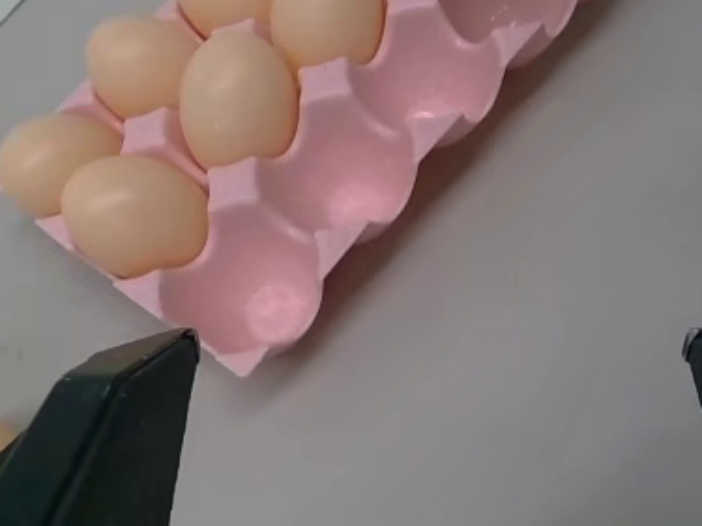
Between the point at [291, 240] and the point at [128, 500], the one lying at greater depth is the point at [291, 240].
The scene depth at the point at [72, 394] is 2.9 inches.
The distance from the point at [105, 319] to the point at [191, 126] is 2.9 inches.
From the viewpoint of this photo, the point at [440, 146] is 9.4 inches away.
The distance from the point at [291, 240] to the point at [148, 27] is 4.0 inches.
The camera is separated from the point at [191, 126] by 9.5 inches.
Along the camera's viewing axis, the point at [148, 27] is 10.6 inches out.
